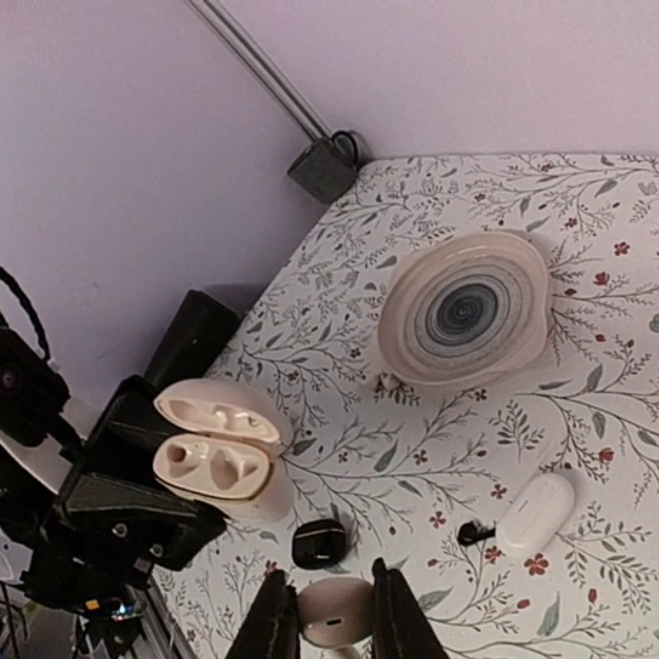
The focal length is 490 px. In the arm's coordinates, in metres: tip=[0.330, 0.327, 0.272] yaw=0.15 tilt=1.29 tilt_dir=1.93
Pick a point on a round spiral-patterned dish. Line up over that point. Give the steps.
Round spiral-patterned dish: at (462, 320)
Going straight down, the gripper lands at: (335, 589)
Offset right in the image ~ -0.019 m (as if seen from straight overhead; perspective puts the point's pixel right of the landing spot)
Offset up in the image ~ 0.308 m
Image right, in the arm's axes = (cos(yaw), sin(yaw)) = (cos(0.15), sin(0.15)) = (0.989, 0.149)
Image up, in the arm's axes = (-sin(yaw), cos(yaw)) = (-0.149, 0.989)
Move = offset right * image right + offset up * image up = -0.019 * (0.989, 0.149) + 0.308 * (-0.149, 0.989) = (-0.065, 0.302) m
Goal = tip + move = (0.330, 0.327) + (-0.065, 0.302) = (0.265, 0.629) m
Length of the move = sqrt((-0.065)**2 + 0.302**2) = 0.309 m
Lined up already (within 0.02 m)? 0.309 >= 0.02, so no
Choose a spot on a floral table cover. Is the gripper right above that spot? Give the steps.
Floral table cover: at (652, 396)
Going straight down, the gripper lands at: (335, 589)
Offset right in the image ~ 0.109 m
Offset up in the image ~ 0.157 m
Image right, in the arm's axes = (cos(yaw), sin(yaw)) = (cos(0.15), sin(0.15)) = (0.989, 0.149)
Image up, in the arm's axes = (-sin(yaw), cos(yaw)) = (-0.149, 0.989)
Move = offset right * image right + offset up * image up = 0.109 * (0.989, 0.149) + 0.157 * (-0.149, 0.989) = (0.084, 0.172) m
Goal = tip + move = (0.330, 0.327) + (0.084, 0.172) = (0.414, 0.499) m
Length of the move = sqrt(0.084**2 + 0.172**2) = 0.191 m
Lined up (within 0.02 m)? 0.191 >= 0.02, so no
